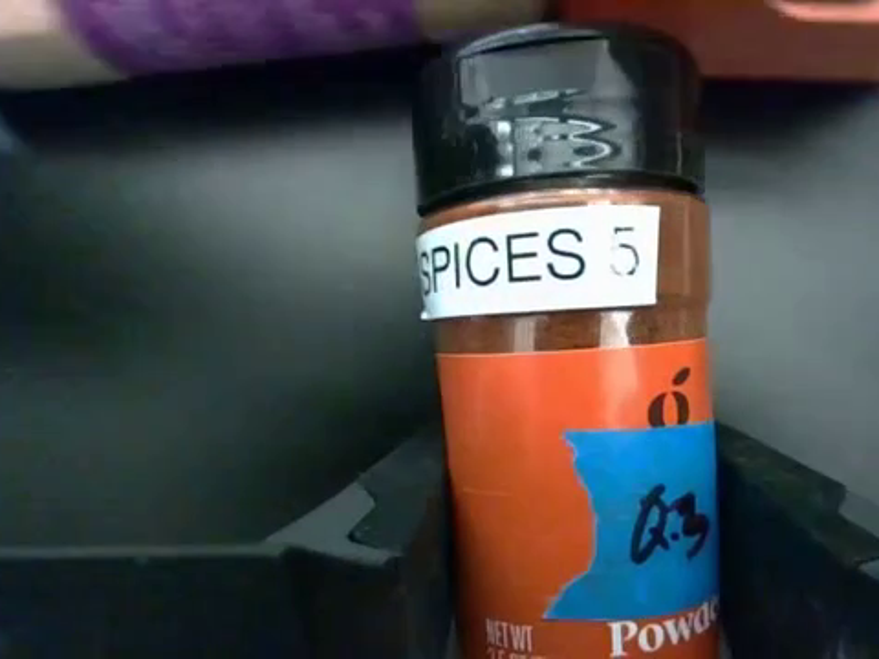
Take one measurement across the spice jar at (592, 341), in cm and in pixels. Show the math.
Actual size: about 3.6 cm
Endpoints: (434, 346), (705, 338)
Apparent size = sqrt((705 - 434)^2 + (346 - 338)^2) = 271 px
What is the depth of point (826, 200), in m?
0.122
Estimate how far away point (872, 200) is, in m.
0.123
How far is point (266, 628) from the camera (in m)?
0.037
